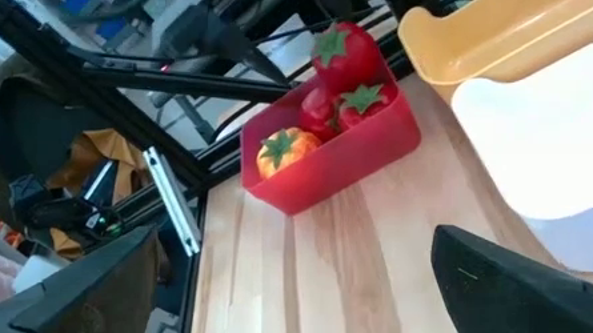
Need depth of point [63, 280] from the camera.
0.071 meters

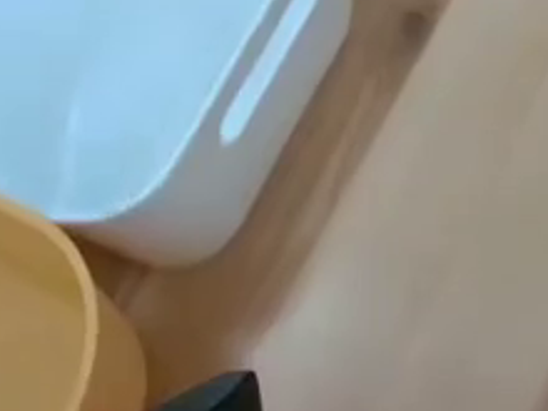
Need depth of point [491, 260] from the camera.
0.263 meters

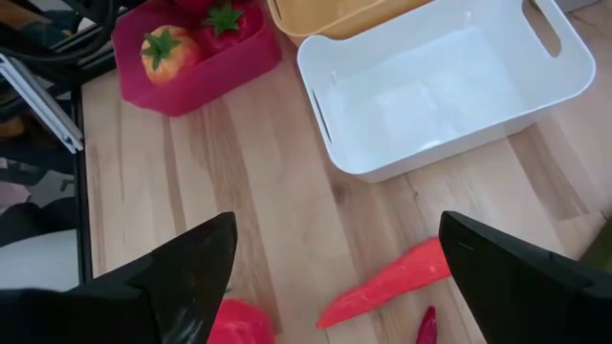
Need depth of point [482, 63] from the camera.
0.313 meters

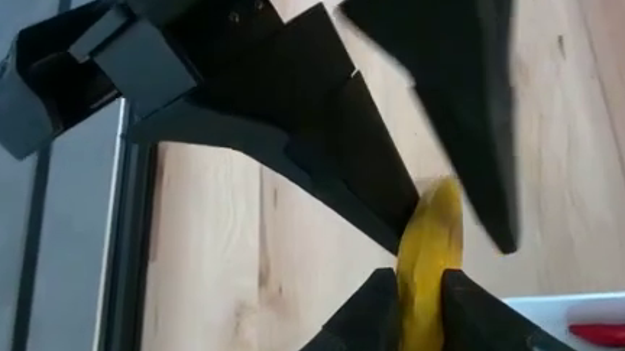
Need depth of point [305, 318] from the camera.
0.294 meters

